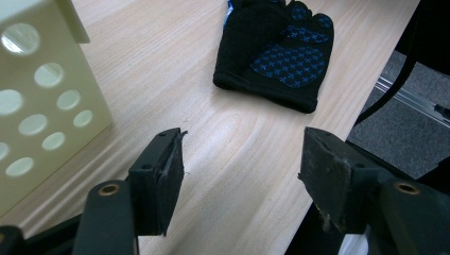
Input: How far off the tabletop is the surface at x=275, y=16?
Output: 1.6 cm
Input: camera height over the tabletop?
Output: 12.1 cm
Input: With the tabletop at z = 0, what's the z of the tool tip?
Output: 2.0 cm
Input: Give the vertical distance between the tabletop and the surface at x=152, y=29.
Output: 0.0 cm
